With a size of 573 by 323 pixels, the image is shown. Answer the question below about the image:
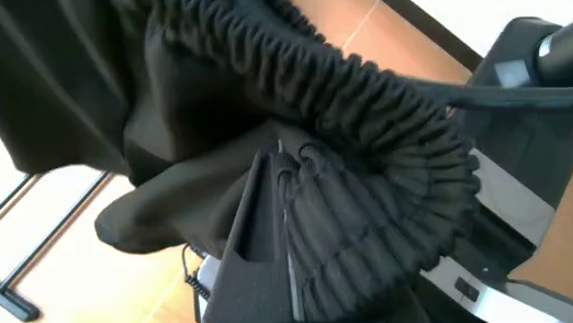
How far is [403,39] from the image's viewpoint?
1538mm

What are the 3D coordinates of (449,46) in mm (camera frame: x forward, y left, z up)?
(1563, -687, 486)

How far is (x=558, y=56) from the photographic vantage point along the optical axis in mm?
386

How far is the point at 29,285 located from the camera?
97.2 cm

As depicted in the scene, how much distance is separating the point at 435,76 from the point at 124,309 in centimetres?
144.8

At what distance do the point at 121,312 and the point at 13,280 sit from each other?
0.309 metres

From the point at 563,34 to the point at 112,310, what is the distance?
45.98 inches

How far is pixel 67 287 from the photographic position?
99.9 centimetres

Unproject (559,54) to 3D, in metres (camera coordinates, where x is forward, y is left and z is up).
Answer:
(0.386, -0.281, 0.110)

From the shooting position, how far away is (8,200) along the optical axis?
0.995 metres

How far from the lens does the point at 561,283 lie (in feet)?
5.028

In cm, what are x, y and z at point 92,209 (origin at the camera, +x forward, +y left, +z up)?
(105.6, 59.1, -14.5)

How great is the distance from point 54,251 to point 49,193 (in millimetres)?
171

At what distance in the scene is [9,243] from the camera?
0.979 metres

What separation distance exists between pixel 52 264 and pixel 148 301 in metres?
0.300

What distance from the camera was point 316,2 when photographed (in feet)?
4.806

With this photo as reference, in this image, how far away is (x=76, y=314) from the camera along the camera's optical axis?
99.0 centimetres
